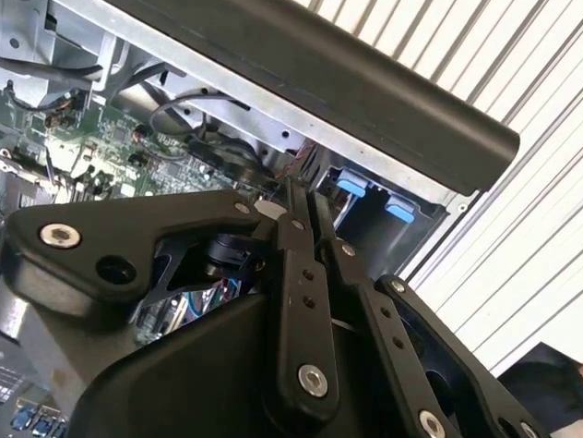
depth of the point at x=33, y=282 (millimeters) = 63
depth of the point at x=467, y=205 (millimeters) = 191
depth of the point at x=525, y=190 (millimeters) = 347
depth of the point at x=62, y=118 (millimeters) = 344
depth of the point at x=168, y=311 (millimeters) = 438
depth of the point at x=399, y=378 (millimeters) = 74
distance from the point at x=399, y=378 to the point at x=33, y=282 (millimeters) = 72
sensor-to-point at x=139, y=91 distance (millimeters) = 341
